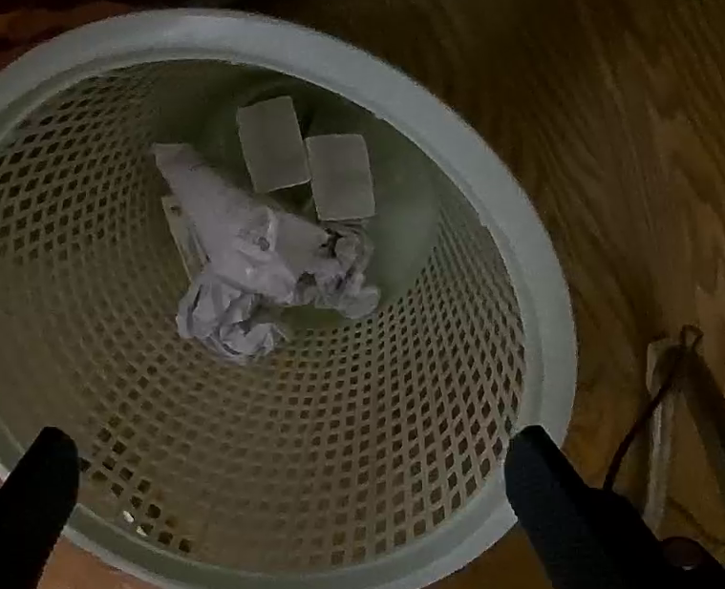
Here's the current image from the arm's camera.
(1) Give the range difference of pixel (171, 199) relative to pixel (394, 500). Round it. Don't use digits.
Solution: eight centimetres
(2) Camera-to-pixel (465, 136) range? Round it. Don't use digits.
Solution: fourteen centimetres
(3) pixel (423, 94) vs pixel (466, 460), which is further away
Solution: pixel (466, 460)
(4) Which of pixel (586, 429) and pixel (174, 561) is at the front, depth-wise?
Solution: pixel (174, 561)
